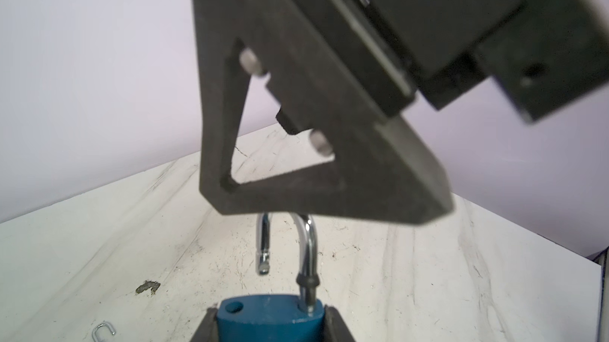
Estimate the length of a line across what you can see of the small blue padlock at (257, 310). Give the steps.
Real size ~ 3.7 cm
Edge pixels: (218, 310), (323, 310)
Size in pixels = 323 - 218 = 105 px
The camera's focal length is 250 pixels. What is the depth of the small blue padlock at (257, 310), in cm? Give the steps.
Depth = focal length * real size / size in pixels = 250 * 3.7 / 105 = 8.8 cm
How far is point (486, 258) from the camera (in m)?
0.420
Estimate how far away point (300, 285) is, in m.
0.089
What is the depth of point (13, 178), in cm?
44.6
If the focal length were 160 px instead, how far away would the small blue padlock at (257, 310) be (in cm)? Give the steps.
Depth = focal length * real size / size in pixels = 160 * 3.7 / 105 = 5.6 cm
